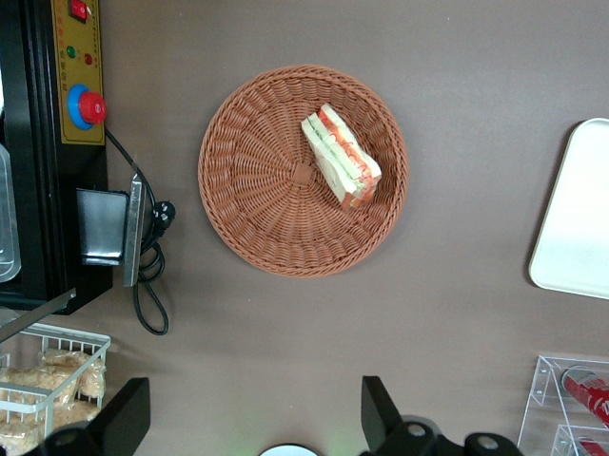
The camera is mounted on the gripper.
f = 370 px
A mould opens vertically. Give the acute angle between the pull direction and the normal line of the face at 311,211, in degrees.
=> approx. 2 deg
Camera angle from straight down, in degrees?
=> approx. 11 deg
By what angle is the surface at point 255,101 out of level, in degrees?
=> approx. 56 deg
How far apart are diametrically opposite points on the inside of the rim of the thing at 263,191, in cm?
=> approx. 27.2 cm
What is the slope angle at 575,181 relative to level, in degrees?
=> approx. 1 deg
